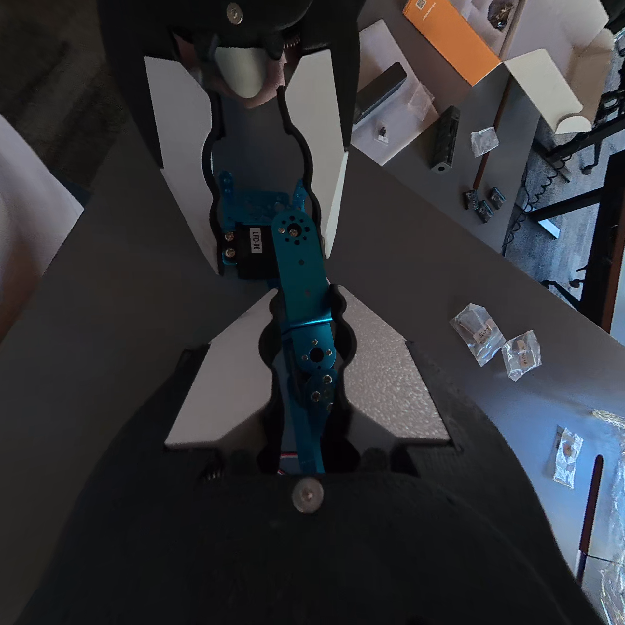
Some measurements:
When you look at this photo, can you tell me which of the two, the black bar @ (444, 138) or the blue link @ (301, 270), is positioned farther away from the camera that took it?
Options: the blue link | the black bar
the black bar
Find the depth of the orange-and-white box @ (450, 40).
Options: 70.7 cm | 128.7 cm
70.7 cm
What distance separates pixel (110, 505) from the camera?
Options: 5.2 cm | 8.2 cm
5.2 cm
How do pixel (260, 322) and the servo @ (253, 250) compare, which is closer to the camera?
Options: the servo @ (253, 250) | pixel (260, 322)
pixel (260, 322)
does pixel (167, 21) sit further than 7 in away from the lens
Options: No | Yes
No
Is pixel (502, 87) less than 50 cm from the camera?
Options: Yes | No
No
